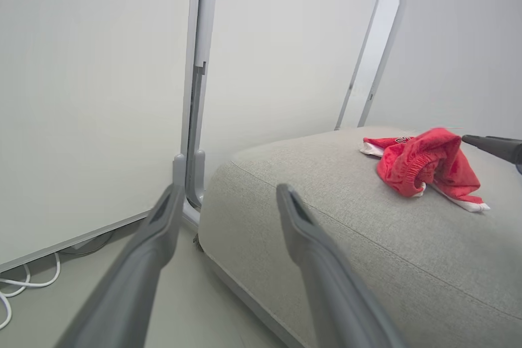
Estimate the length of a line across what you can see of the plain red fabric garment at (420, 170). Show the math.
True size ≈ 14.0 cm
Opposite edges: (380, 176), (469, 164)
Apparent size = √((469 − 380)² + (176 − 164)²) = 90 px
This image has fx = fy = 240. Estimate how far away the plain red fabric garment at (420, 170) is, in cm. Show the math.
Depth = focal length × true size / apparent size = 240 × 14.0 / 90 = 37.3 cm
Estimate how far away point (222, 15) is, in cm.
63.9
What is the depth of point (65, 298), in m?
0.525
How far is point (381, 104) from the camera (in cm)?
131.8
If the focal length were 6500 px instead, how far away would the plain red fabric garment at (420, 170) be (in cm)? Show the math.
Depth = focal length × true size / apparent size = 6500 × 14.0 / 90 = 1011.1 cm
